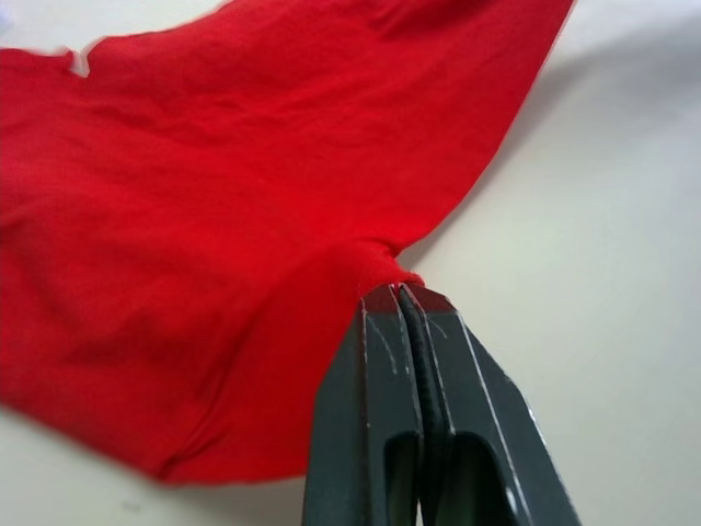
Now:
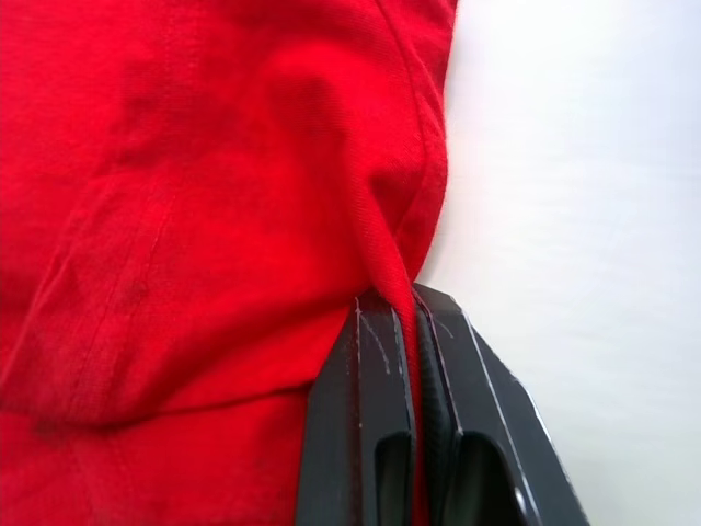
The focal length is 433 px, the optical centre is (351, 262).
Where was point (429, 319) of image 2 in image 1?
on the gripper
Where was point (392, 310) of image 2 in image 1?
on the gripper
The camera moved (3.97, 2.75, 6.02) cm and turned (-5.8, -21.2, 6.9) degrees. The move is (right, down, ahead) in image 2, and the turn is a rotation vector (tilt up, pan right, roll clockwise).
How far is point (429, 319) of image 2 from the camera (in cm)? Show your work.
Match in image 1: it moves with the camera, so can't triangulate
Depth by eye ≈ 7.3 cm
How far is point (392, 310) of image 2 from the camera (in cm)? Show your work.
Match in image 1: it moves with the camera, so can't triangulate
Depth by eye ≈ 7.5 cm
